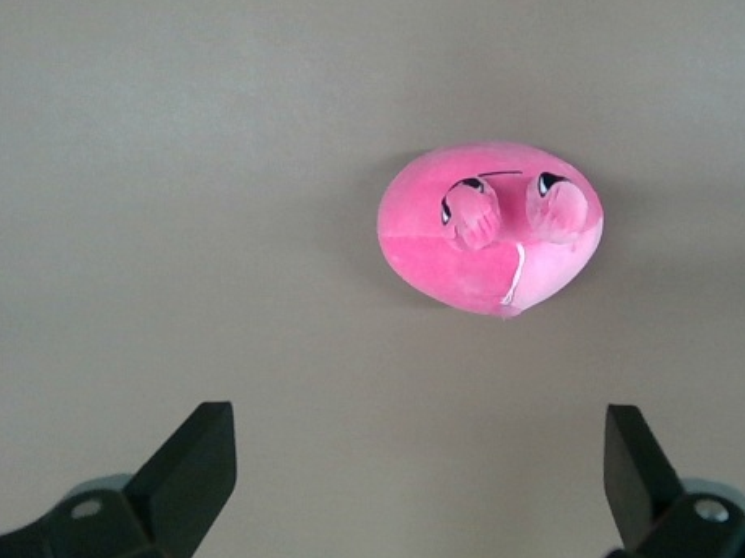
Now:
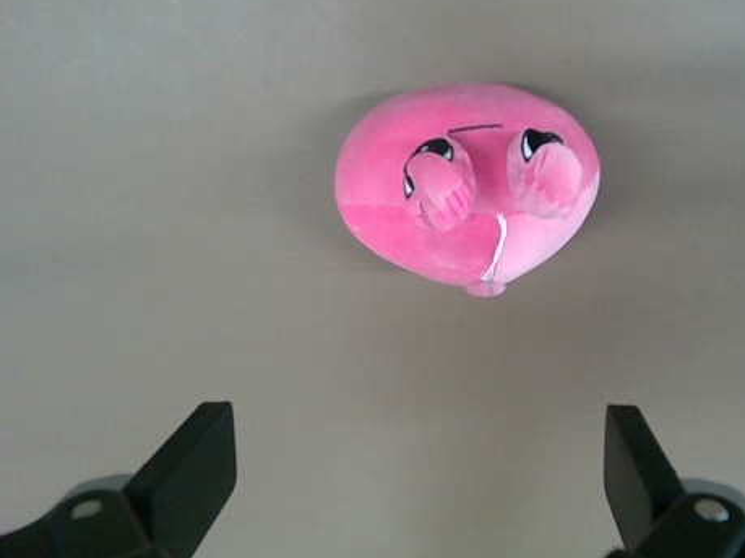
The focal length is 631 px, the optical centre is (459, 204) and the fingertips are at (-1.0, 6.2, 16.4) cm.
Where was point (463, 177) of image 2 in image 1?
[491, 206]
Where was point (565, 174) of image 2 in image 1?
[574, 204]
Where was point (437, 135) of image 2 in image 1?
[469, 176]
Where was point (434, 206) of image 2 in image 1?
[468, 227]
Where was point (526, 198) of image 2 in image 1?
[541, 227]
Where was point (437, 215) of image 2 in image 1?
[470, 235]
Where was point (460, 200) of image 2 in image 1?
[489, 223]
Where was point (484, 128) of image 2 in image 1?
[507, 174]
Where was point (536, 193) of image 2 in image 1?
[550, 222]
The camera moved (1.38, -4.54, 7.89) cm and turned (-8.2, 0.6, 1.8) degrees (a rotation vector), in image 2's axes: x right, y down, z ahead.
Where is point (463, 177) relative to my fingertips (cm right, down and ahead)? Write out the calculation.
In image 1: (491, 206)
Lens distortion: small
Corrected for the turn = (491, 206) rotated by (8.2, -0.6, -1.8) degrees = (483, 114)
Shift in y = 114 - 177 = -63 px
Pixels from centre = 114 - 204 = -90 px
Depth = (focal length * move down - pixels from centre * move ahead) / shift = (631 * (-4.54) - (-90) * 7.89) / (-63) = (-2864.74 - (-710.1)) / (-63) = -2154.64 / (-63) = 34.2 cm
Right of the camera = (x - centre x) * depth / focal length = (463 - 459) * 34.2 / 631 = 0.2 cm
Down from the camera = (y - centre y) * depth / focal length = (177 - 204) * 34.2 / 631 = -1.5 cm
From the fingertips = (right, down, depth) - fingertips = (0.2, -1.5, 34.2) - (-1.0, 6.2, 16.4) = (1.2, -7.7, 17.8) cm
Between the fingers? no
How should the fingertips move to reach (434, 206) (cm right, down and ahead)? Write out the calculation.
In image 1: (468, 227)
Lens distortion: small
Corrected for the turn = (468, 227) rotated by (8.2, -0.6, -1.8) degrees = (461, 136)
Shift in y = 136 - 206 = -70 px
Pixels from centre = 136 - 204 = -68 px
Depth = (focal length * move down - pixels from centre * move ahead) / shift = (631 * (-4.54) - (-68) * 7.89) / (-70) = (-2864.74 - (-536.52)) / (-70) = -2328.22 / (-70) = 33.3 cm
Right of the camera = (x - centre x) * depth / focal length = (434 - 459) * 33.3 / 631 = -1.3 cm
Down from the camera = (y - centre y) * depth / focal length = (206 - 204) * 33.3 / 631 = 0.1 cm
From the fingertips = (right, down, depth) - fingertips = (-1.3, 0.1, 33.3) - (-1.0, 6.2, 16.4) = (-0.3, -6.1, 16.9) cm
Between the fingers? no
